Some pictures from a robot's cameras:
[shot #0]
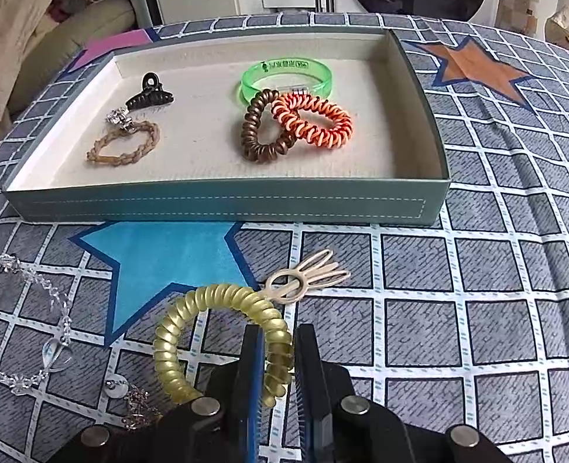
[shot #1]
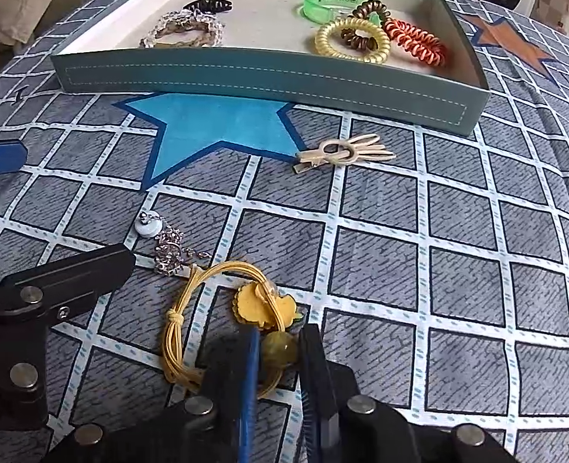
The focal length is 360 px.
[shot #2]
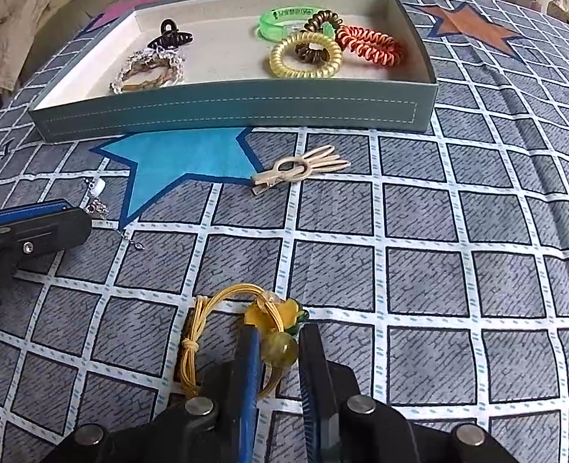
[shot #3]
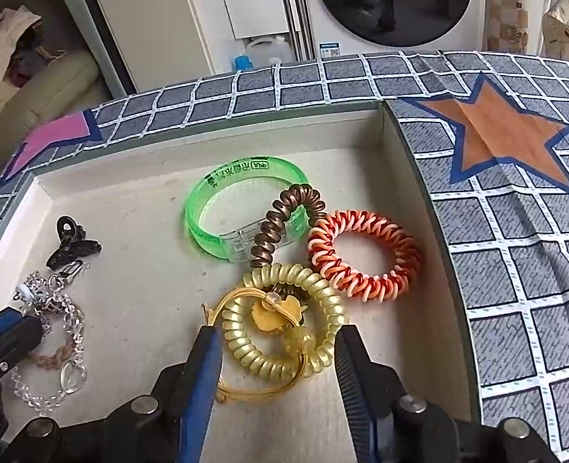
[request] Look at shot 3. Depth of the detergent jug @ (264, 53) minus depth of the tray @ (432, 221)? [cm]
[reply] With the tray @ (432, 221) set to zero depth, the detergent jug @ (264, 53) sits at 100.6 centimetres.
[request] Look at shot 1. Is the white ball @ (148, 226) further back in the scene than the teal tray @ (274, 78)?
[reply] no
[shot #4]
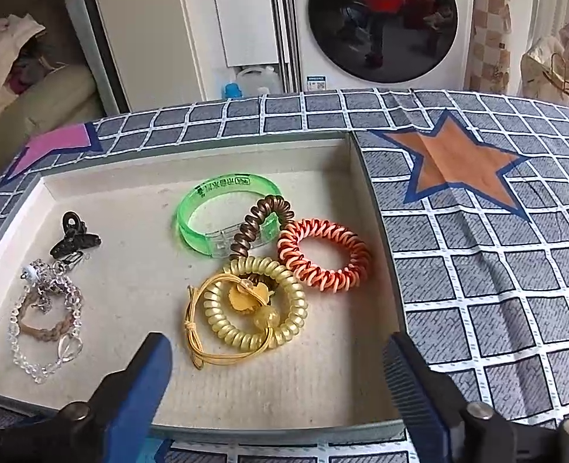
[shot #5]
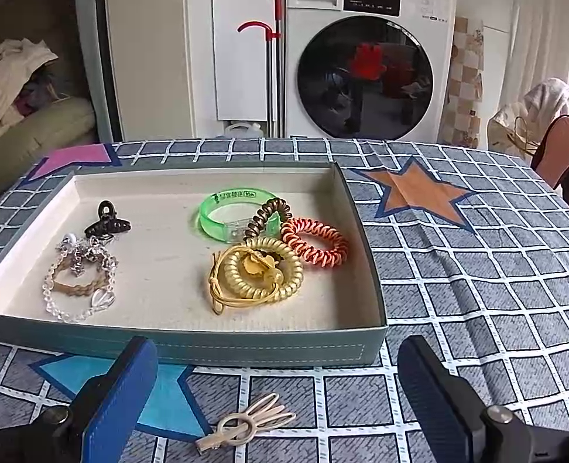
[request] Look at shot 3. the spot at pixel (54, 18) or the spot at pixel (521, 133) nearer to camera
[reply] Of the spot at pixel (54, 18) and the spot at pixel (521, 133), the shallower in depth is the spot at pixel (521, 133).
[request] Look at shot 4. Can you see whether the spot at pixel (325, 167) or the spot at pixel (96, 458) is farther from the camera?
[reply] Of the spot at pixel (325, 167) and the spot at pixel (96, 458), the one sitting further away is the spot at pixel (325, 167).
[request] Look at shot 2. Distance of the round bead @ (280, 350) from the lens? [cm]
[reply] Looking through the camera, the round bead @ (280, 350) is about 11.8 centimetres away.
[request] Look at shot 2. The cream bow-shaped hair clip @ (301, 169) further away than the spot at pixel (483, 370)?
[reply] yes
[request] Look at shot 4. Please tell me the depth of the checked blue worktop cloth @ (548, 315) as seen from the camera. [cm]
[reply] The checked blue worktop cloth @ (548, 315) is at a depth of 17.7 centimetres.
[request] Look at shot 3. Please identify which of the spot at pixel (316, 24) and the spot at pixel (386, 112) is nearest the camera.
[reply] Depth-wise, of the spot at pixel (316, 24) and the spot at pixel (386, 112), the nearer is the spot at pixel (386, 112).
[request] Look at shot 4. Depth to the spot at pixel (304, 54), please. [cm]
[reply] The spot at pixel (304, 54) appears at a camera distance of 112.9 centimetres.
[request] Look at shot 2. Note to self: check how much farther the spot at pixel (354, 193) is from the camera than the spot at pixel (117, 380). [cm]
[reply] The depth offset of the spot at pixel (354, 193) relative to the spot at pixel (117, 380) is 5.1 centimetres.
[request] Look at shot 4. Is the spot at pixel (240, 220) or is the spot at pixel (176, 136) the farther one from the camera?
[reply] Between the spot at pixel (240, 220) and the spot at pixel (176, 136), the one lying at greater depth is the spot at pixel (176, 136).
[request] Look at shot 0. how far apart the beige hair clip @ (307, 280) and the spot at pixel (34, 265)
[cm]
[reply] distance from the beige hair clip @ (307, 280) to the spot at pixel (34, 265) is roughly 18.4 centimetres
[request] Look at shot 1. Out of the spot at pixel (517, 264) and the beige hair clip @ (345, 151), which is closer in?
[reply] Of the spot at pixel (517, 264) and the beige hair clip @ (345, 151), the lower depth value goes to the spot at pixel (517, 264).
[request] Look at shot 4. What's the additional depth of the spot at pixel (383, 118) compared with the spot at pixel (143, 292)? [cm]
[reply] The depth offset of the spot at pixel (383, 118) relative to the spot at pixel (143, 292) is 13.1 centimetres.
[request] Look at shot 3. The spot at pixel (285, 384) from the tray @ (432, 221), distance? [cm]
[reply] The actual distance between the spot at pixel (285, 384) and the tray @ (432, 221) is close to 9.9 centimetres.
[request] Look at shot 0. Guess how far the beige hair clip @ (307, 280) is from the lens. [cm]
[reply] The range from the camera to the beige hair clip @ (307, 280) is 17.7 centimetres.
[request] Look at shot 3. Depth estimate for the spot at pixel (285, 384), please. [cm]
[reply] The range from the camera to the spot at pixel (285, 384) is 14.8 centimetres.
